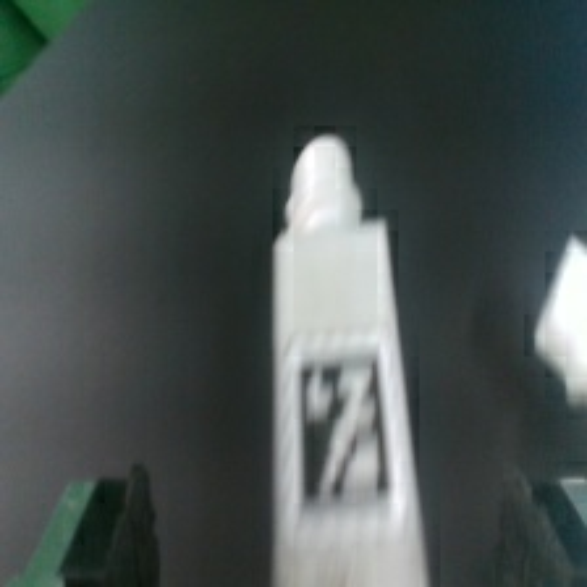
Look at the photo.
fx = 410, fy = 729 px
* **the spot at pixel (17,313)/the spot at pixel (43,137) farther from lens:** spot at pixel (43,137)
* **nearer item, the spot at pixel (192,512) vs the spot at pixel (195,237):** spot at pixel (192,512)
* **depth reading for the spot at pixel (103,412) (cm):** 13.0
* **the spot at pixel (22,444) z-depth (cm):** 12.6
